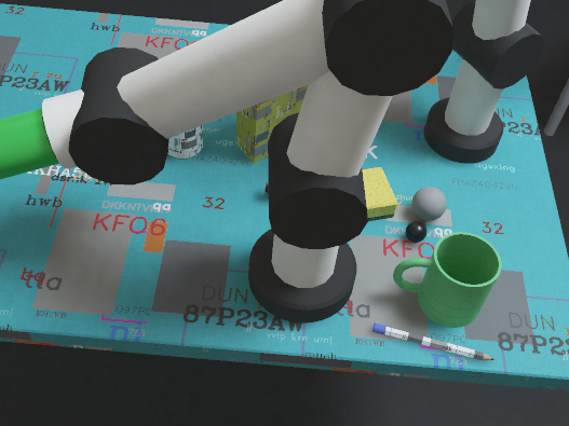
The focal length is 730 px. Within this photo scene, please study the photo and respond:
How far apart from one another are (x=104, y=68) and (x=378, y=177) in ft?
1.234

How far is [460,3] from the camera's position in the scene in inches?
90.32

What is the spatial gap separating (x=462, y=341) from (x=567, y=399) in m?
0.771

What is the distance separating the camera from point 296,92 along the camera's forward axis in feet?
2.995

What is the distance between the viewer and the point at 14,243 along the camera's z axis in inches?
33.66

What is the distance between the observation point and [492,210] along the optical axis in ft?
3.080

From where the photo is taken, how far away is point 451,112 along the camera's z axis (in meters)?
0.967

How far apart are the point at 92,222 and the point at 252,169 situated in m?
0.215

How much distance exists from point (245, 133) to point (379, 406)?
713 mm

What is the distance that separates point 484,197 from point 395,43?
1.547 ft

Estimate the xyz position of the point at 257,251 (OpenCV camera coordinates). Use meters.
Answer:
(-0.031, 0.044, 0.828)

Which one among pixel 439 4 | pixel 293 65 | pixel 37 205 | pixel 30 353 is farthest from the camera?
pixel 30 353

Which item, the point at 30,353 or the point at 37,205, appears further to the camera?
the point at 30,353

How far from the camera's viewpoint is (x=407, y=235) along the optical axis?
886mm

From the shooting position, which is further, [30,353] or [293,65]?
[30,353]

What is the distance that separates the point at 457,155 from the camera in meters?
0.976

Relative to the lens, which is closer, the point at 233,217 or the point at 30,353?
the point at 233,217

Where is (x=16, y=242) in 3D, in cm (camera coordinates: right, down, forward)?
(-31.5, 3.4, 85.6)

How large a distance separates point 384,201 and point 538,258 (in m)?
0.200

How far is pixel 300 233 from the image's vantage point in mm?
700

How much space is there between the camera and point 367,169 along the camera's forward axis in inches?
36.63

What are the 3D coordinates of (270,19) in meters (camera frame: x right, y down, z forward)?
(-0.011, -0.154, 0.584)

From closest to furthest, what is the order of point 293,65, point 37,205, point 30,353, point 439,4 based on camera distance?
point 439,4
point 293,65
point 37,205
point 30,353
